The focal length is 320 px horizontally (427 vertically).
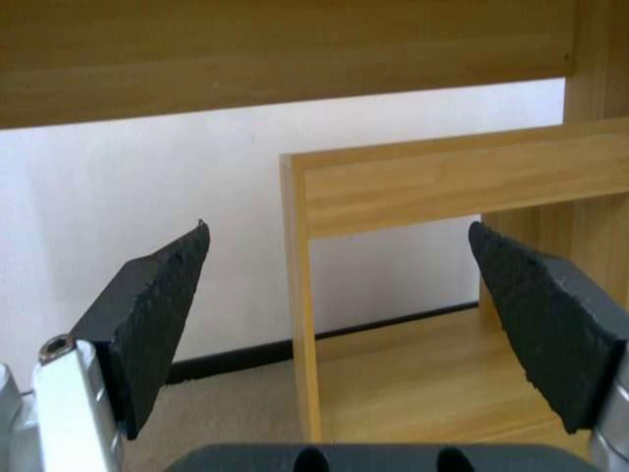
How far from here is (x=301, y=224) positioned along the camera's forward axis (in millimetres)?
423

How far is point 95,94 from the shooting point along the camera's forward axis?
527 mm

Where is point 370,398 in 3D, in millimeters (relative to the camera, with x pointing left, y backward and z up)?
(-102, -604, -230)

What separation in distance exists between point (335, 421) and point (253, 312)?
45.0 cm

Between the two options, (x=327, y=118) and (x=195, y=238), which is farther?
(x=327, y=118)

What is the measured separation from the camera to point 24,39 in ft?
1.648

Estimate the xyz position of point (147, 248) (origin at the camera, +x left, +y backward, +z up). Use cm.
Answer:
(47.2, -87.8, -2.3)

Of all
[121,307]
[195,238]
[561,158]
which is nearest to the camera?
[121,307]

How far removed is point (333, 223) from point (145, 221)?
2.162ft

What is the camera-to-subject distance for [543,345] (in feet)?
0.283

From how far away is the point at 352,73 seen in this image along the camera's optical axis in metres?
0.577

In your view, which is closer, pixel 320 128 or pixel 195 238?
pixel 195 238

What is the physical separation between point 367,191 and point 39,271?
92.5cm

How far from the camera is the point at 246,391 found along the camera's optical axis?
34.18 inches

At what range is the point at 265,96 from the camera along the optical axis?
0.565 meters

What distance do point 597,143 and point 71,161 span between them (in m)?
1.098

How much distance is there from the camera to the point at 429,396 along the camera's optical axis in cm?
59.4

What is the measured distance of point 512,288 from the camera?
9.7 centimetres

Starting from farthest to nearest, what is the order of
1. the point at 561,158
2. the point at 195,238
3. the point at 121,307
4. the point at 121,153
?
the point at 121,153 → the point at 561,158 → the point at 195,238 → the point at 121,307

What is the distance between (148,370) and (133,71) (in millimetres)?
571

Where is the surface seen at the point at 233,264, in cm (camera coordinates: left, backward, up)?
(24.0, -91.8, -5.9)

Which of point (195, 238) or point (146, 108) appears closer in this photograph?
point (195, 238)

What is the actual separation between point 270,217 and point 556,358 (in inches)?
33.60
